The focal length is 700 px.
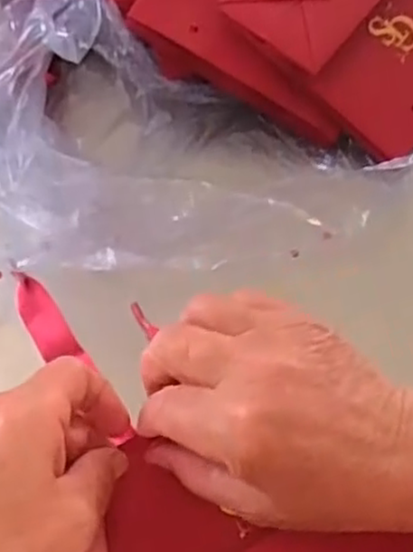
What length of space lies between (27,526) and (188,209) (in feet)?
0.644

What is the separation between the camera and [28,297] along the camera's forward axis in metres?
0.389

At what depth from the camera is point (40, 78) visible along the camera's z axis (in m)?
0.404

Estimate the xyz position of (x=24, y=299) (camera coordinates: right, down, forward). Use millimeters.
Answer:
(-99, 13, 389)

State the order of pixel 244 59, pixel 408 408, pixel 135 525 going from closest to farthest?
1. pixel 408 408
2. pixel 135 525
3. pixel 244 59

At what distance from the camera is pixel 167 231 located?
393 millimetres

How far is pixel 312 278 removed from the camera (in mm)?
387

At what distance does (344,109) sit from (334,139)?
0.063 feet

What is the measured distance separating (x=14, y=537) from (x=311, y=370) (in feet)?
0.403

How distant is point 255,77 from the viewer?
41.3 centimetres

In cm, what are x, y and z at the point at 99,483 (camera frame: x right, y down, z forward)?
(-4.3, 8.5, 28.6)

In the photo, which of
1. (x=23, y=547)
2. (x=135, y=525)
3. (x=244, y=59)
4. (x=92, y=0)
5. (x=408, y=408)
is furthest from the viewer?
(x=244, y=59)

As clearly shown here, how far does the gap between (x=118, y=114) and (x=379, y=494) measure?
0.942 ft

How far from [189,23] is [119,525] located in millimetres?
276

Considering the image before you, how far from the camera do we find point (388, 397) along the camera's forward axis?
0.274m

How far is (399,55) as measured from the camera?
425 millimetres

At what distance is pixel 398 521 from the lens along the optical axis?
0.264 metres

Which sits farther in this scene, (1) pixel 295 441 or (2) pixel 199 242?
(2) pixel 199 242

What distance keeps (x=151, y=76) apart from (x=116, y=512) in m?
0.252

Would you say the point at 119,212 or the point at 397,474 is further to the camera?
the point at 119,212

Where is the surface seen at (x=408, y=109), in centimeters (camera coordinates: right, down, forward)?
(12.2, -10.0, 41.7)

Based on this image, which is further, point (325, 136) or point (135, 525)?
point (325, 136)

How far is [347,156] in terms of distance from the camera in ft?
1.384
